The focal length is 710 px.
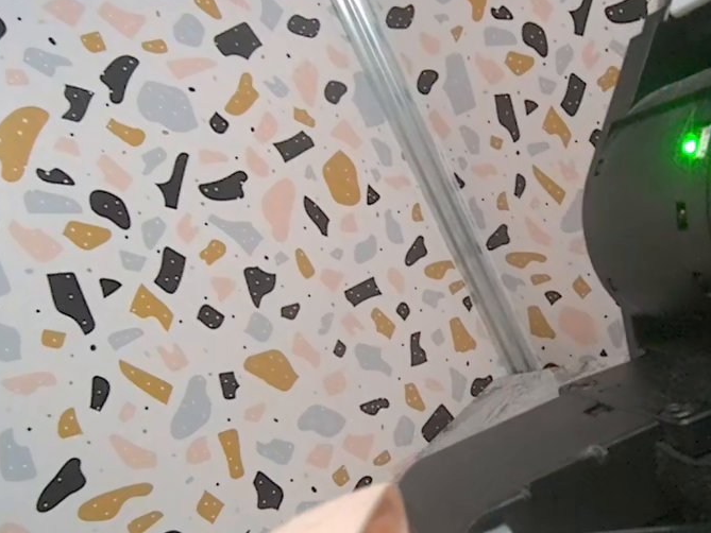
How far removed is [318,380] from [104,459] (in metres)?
0.244

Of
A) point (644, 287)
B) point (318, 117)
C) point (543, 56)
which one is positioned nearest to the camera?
point (644, 287)

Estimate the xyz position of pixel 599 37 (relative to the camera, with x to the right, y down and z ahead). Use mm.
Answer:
(281, -238, 800)

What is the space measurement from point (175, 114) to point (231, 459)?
35.1cm

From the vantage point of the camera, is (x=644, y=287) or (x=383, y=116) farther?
(x=383, y=116)

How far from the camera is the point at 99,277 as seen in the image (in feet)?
2.496

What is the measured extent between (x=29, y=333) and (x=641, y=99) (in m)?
0.657

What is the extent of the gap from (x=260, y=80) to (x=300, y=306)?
254mm

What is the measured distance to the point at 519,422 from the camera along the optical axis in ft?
0.509

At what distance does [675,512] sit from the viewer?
0.129 metres

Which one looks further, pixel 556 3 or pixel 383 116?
pixel 383 116

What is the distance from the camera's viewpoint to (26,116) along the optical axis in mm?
759

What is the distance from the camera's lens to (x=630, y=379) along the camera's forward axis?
158 mm

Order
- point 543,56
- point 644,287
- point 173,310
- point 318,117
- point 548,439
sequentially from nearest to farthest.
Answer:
point 548,439, point 644,287, point 173,310, point 543,56, point 318,117

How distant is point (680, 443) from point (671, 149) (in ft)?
0.205

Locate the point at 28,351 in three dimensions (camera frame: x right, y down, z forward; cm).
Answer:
(-28.4, 7.8, 71.2)

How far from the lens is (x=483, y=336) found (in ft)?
3.375

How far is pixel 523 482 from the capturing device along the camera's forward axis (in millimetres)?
127

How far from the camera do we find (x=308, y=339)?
2.867 feet

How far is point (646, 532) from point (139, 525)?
0.679 meters

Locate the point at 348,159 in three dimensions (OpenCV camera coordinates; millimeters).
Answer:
(1, -122, 959)

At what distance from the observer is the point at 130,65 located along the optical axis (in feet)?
2.715

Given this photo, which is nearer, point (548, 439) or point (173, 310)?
point (548, 439)
